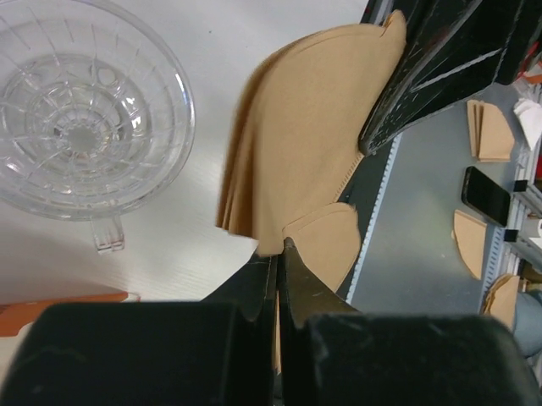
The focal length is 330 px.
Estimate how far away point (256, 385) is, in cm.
6.5
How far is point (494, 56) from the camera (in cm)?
16.2
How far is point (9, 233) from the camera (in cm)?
29.9
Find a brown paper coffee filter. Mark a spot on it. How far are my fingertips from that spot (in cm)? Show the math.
Where the fingertips would meet: pixel (277, 246), depth ≈ 14.9 cm
Brown paper coffee filter: pixel (323, 90), depth ≈ 12.4 cm
Forward = object depth - fingertip depth = 12.4 - 14.9 = -2.5 cm
Right of the fingertips ≈ 1.7 cm
Down from the fingertips ≈ -6.1 cm
Total distance = sqrt(forward^2 + right^2 + down^2) = sqrt((-2.5)^2 + 1.7^2 + (-6.1)^2) = 6.8 cm
